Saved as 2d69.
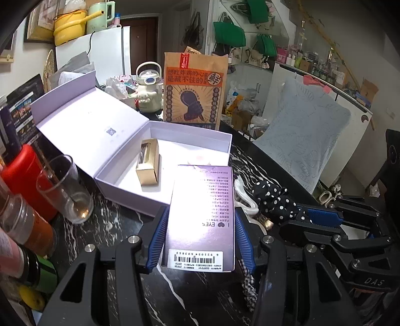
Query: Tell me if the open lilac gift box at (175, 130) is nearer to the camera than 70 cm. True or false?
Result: True.
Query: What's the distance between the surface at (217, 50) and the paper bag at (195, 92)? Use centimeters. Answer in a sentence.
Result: In the real scene, the surface at (217, 50) and the paper bag at (195, 92) are separated by 179 cm, point to point.
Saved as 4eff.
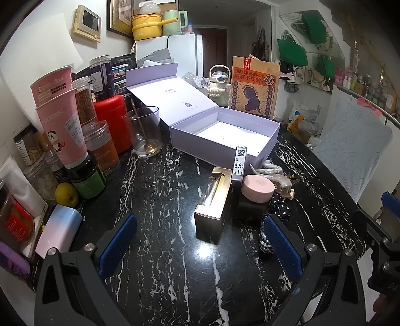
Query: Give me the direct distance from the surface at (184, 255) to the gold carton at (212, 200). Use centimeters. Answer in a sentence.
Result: Between the surface at (184, 255) and the gold carton at (212, 200), the distance is 9 cm.
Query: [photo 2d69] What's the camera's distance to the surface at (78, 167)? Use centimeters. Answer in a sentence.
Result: The camera is separated from the surface at (78, 167) by 22 cm.
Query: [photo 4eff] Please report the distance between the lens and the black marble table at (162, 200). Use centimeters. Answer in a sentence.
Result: The z-distance from the camera to the black marble table at (162, 200) is 26 cm.
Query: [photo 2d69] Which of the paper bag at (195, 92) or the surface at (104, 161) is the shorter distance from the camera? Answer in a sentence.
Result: Out of the paper bag at (195, 92) and the surface at (104, 161), closest to the camera is the surface at (104, 161).
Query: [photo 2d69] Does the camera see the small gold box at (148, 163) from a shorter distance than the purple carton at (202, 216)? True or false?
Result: False.
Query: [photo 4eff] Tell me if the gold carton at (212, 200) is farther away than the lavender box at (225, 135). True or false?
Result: False.
